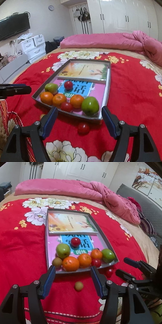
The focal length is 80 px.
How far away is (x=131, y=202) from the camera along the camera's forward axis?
96.7cm

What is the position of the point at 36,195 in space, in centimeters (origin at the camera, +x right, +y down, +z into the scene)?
(-36.3, -42.0, 48.4)

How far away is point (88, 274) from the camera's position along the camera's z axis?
0.678 feet

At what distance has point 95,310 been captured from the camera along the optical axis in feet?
0.472

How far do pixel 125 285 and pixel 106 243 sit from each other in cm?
18.1

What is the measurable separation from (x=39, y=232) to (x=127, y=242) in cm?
44.1

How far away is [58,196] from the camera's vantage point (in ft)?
1.837

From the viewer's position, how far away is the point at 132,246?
0.388m

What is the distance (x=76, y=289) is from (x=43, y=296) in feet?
0.428

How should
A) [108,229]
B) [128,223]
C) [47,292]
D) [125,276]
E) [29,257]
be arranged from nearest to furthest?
[47,292] → [125,276] → [29,257] → [108,229] → [128,223]

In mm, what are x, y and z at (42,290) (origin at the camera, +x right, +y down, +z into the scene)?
(-38, 48, 59)

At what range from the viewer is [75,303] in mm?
144

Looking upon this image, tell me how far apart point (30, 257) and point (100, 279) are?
19.2 centimetres

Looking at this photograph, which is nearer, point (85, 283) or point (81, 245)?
point (85, 283)

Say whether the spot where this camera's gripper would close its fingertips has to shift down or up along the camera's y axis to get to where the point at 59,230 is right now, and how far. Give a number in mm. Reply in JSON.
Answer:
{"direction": "up", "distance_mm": 86}

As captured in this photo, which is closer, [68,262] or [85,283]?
[68,262]

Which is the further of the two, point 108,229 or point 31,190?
point 31,190

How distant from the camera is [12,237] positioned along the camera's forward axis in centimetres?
18.1

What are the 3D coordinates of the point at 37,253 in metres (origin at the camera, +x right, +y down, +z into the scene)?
(-0.125, 0.029, 0.193)

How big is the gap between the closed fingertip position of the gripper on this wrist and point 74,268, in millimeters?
47

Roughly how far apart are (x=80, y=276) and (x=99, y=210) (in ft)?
1.598

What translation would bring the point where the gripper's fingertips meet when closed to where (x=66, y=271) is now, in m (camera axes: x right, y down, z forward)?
(-0.021, 0.026, 0.043)

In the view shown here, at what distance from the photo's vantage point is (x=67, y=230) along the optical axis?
27.4 cm

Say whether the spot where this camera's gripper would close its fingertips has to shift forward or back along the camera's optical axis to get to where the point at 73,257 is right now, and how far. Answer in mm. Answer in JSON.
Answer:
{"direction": "forward", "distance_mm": 57}

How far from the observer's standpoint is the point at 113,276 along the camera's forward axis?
0.230 m

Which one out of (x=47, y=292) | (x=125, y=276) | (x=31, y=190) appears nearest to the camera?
(x=47, y=292)

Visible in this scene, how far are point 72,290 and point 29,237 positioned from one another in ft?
0.676
